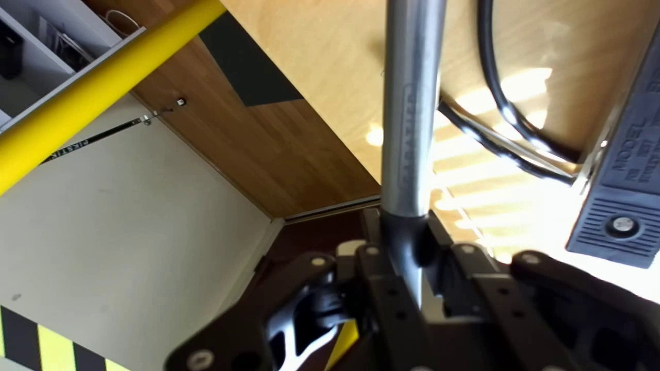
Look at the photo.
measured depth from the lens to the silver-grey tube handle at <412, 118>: 5 inches
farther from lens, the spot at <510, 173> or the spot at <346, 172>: the spot at <346, 172>
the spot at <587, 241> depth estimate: 8 inches
